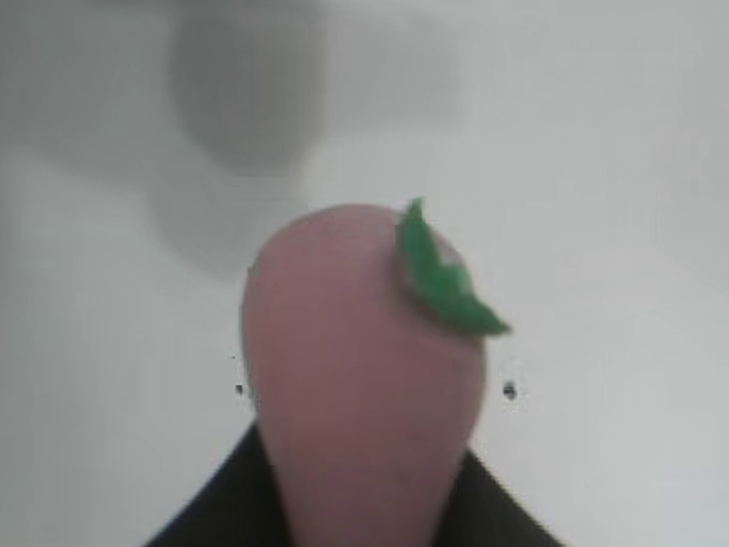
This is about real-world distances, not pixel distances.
distance from pixel [204, 312] to pixel [452, 174] is roughly 0.080 m
The picture puts pixel [70, 140] at a depth of 0.236 m.
The range from the camera to pixel [452, 174] is 0.234 m.
In this image, the depth of pixel [105, 172] is roughly 0.237 m.
The 3D distance between pixel [65, 254] and pixel [229, 347] comes to 0.053 m.
Looking through the camera, pixel [229, 347] is about 0.245 m away.
The segment joining pixel [50, 117] and pixel [105, 172] has a length of 0.021 m.
